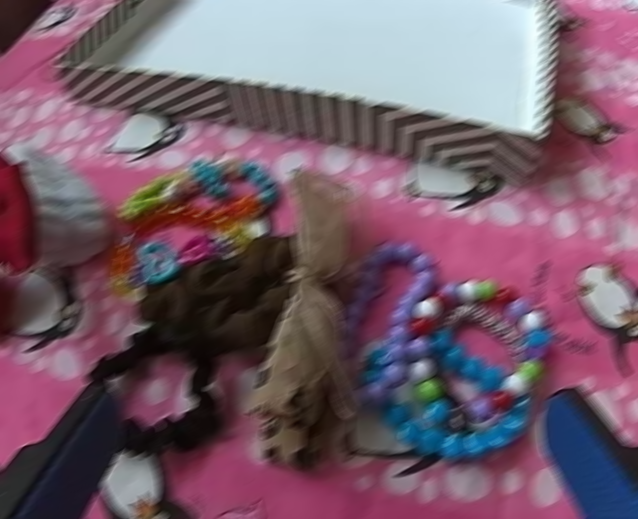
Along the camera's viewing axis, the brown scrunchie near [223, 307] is 21.1 centimetres out.
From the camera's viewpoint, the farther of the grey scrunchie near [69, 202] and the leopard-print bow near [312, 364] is the grey scrunchie.
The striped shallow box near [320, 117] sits 26.7 centimetres from the camera.
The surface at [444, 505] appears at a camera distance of 17.5 centimetres.
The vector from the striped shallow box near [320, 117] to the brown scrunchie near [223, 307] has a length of 12.1 centimetres.
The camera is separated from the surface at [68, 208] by 22.8 centimetres.
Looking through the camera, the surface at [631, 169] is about 26.3 centimetres away.
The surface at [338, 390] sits 18.4 centimetres from the camera.
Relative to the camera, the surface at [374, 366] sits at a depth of 20.9 centimetres.
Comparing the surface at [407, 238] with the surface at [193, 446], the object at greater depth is the surface at [407, 238].
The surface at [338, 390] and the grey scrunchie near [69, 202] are 16.0 centimetres apart.
